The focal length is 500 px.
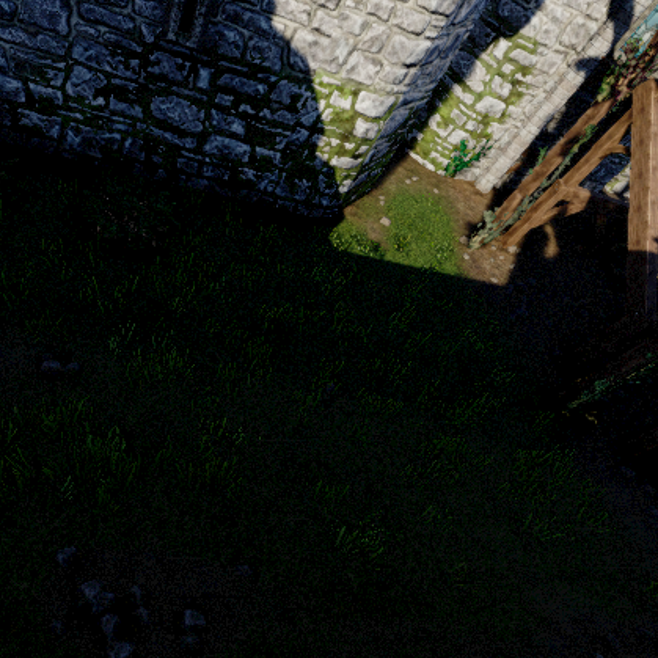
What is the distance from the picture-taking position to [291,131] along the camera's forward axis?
12148 millimetres

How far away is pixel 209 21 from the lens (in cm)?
995

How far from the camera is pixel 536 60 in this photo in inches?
648

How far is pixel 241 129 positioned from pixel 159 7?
9.61 feet

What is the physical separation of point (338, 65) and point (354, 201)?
15.9ft

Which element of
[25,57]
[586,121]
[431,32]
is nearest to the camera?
[25,57]

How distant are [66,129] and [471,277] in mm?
11740

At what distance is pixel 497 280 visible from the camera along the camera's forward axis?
645 inches

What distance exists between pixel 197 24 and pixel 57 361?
696 centimetres

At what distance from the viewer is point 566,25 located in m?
15.8

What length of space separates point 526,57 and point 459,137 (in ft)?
9.36

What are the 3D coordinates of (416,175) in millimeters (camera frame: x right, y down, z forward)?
(2919, -5317, 18485)

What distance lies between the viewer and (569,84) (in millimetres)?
16716

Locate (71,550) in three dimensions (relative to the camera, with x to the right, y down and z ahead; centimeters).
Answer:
(-296, 254, 530)

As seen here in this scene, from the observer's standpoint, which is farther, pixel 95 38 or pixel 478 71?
pixel 478 71

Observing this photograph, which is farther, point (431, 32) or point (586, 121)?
point (586, 121)

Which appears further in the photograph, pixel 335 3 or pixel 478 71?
pixel 478 71

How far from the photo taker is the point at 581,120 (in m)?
14.3

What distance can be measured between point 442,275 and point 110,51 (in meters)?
10.2

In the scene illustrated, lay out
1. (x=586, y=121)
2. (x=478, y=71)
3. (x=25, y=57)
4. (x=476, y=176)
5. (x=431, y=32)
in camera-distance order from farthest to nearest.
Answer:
1. (x=476, y=176)
2. (x=478, y=71)
3. (x=586, y=121)
4. (x=431, y=32)
5. (x=25, y=57)

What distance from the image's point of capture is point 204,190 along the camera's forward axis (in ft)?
42.7

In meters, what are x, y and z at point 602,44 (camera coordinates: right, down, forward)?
(7.61, -8.02, 15.91)

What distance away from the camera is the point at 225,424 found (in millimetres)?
8561
